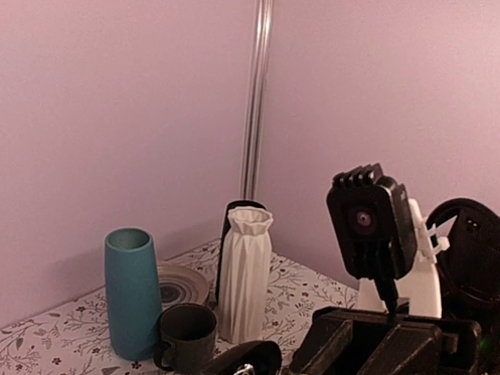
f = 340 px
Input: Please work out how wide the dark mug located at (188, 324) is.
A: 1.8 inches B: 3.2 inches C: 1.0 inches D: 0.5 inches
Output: B
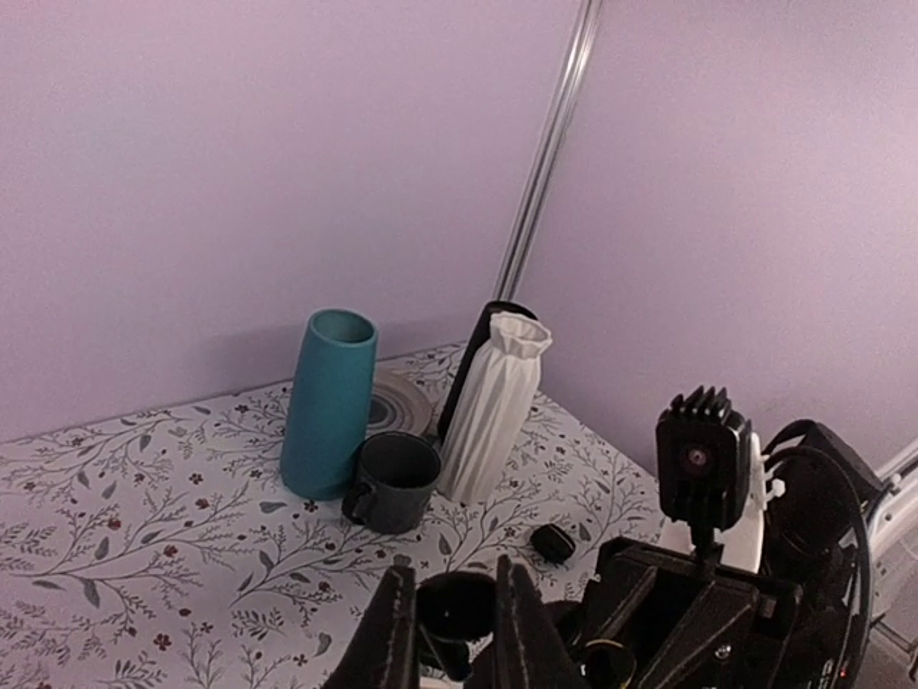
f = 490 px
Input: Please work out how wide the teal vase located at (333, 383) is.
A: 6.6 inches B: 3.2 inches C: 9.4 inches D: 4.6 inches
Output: B
